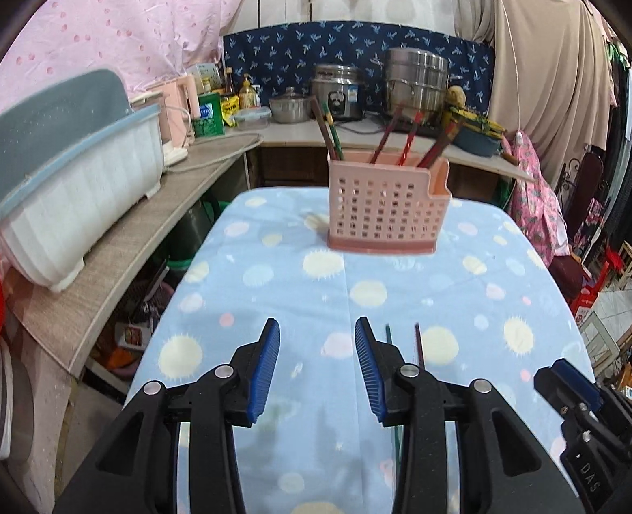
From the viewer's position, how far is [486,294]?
12.34 inches

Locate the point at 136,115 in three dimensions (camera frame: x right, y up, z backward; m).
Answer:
(-0.307, 0.243, -0.293)

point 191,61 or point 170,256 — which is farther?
point 191,61

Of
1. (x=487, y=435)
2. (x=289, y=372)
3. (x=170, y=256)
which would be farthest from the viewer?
(x=170, y=256)

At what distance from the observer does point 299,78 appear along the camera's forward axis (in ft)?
3.499

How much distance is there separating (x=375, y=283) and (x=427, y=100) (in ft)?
2.780

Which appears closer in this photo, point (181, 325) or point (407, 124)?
point (181, 325)

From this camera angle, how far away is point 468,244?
40.3 cm

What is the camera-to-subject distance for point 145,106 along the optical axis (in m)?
0.440

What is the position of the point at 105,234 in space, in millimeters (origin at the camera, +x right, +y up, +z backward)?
(-388, 41, -336)

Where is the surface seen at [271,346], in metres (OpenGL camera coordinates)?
(-0.019, -0.038, -0.100)

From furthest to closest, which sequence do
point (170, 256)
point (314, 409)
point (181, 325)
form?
1. point (170, 256)
2. point (181, 325)
3. point (314, 409)

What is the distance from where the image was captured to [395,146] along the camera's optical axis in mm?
728

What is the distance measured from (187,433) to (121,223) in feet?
1.243

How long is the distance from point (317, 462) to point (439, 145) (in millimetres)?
388

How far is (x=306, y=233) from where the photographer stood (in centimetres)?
42.9

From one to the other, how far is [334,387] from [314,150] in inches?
31.97

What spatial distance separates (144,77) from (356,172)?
85.2 centimetres

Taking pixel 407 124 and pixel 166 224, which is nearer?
pixel 166 224

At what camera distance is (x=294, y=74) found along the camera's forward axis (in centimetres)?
105.5

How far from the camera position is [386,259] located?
37.6 cm

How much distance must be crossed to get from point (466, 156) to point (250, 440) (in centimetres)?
98.6

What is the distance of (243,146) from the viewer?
2.072 ft
